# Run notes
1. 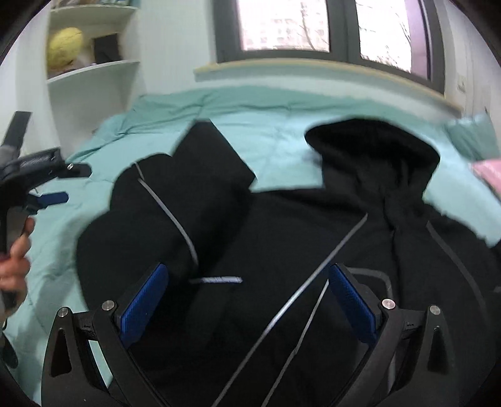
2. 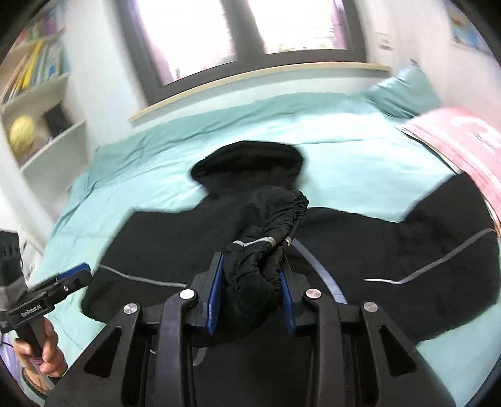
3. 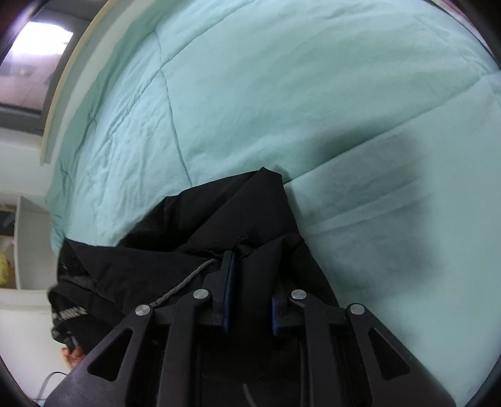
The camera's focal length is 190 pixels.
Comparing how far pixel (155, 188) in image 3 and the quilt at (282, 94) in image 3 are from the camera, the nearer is the quilt at (282, 94) in image 3.
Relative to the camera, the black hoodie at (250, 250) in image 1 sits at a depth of 19.6 centimeters.
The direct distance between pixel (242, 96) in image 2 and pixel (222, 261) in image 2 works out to 79.0 centimeters.
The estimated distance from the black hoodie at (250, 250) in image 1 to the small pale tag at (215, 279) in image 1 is 4.7 centimeters.
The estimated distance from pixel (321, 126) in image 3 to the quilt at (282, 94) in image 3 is 6.0 centimeters.
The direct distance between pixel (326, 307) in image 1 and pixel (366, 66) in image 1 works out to 91.4 centimeters.
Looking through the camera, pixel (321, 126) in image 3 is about 16.6 centimeters away.
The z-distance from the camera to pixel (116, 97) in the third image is 38.0 centimeters.
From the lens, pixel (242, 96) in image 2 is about 71.6 centimeters away.
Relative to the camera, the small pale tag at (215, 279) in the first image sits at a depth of 17.2 centimeters.
